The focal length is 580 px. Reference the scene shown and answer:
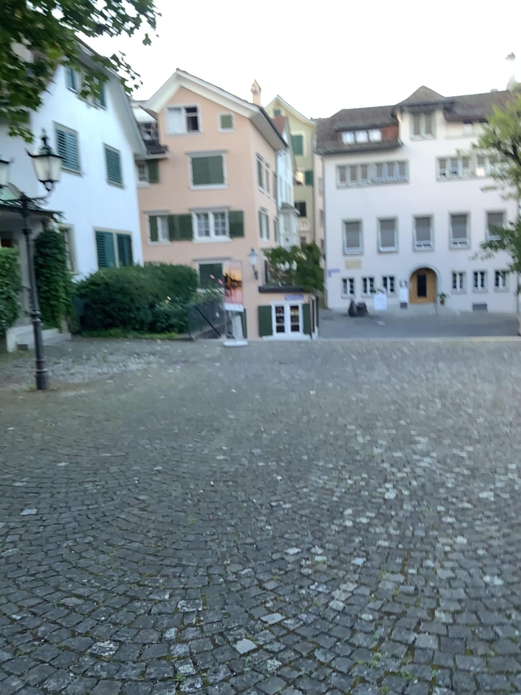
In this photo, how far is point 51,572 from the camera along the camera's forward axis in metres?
2.92

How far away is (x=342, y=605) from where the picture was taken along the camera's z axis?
8.25 ft

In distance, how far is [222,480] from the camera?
4.34 meters

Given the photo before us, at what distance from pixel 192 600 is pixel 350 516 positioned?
50.3 inches

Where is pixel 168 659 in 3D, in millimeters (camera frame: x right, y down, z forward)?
(-345, 1210, 2199)

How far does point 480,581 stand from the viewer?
2729 mm

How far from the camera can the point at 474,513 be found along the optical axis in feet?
11.7

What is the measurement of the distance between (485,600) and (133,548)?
1.81 metres

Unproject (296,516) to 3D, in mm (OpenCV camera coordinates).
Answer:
(225, 1087, 3592)

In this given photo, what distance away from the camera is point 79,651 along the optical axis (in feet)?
7.41

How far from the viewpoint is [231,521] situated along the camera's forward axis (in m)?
3.54

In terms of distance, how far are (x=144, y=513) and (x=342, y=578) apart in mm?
1484

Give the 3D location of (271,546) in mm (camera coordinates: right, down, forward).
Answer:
(66, 1125, 3178)

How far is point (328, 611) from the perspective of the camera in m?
2.48

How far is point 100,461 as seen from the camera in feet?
16.0
